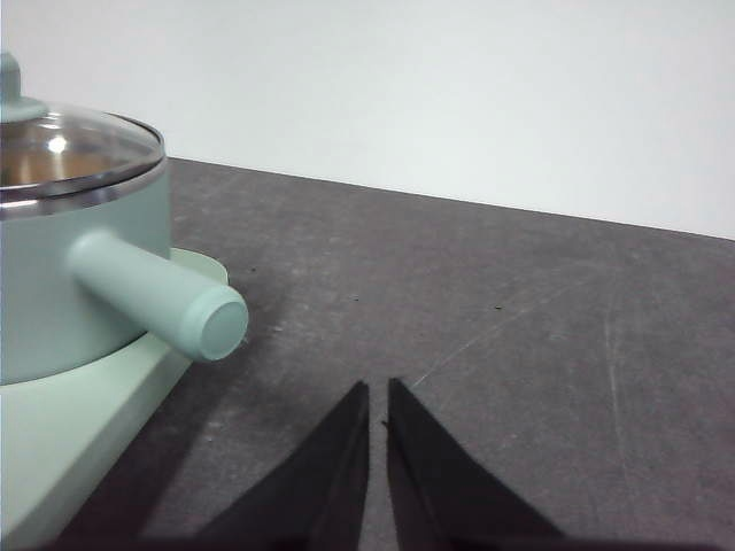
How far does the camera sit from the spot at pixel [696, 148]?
It's roughly 66.6 cm from the lens.
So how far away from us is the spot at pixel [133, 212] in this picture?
Somewhere near 24.9 cm.
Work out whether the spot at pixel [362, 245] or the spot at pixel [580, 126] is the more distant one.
That would be the spot at pixel [580, 126].
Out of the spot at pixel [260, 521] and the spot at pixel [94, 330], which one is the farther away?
The spot at pixel [94, 330], by depth.
